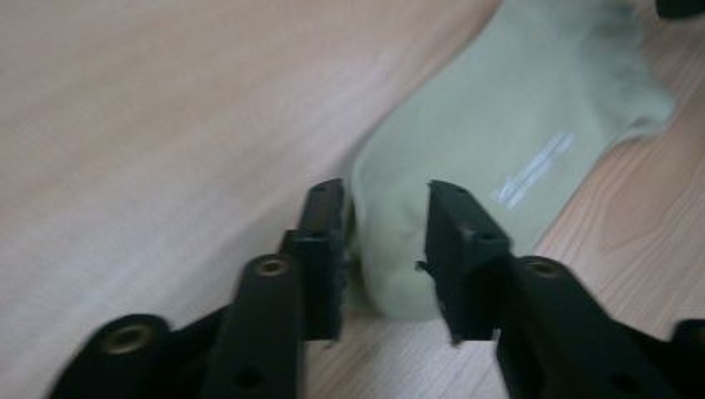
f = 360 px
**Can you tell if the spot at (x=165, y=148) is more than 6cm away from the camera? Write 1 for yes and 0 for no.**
1

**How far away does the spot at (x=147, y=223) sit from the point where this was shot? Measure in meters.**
0.130m

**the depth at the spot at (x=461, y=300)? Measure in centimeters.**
7.7cm

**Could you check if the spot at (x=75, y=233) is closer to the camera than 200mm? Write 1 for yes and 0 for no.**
1

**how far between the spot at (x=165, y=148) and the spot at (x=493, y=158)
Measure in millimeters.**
134mm

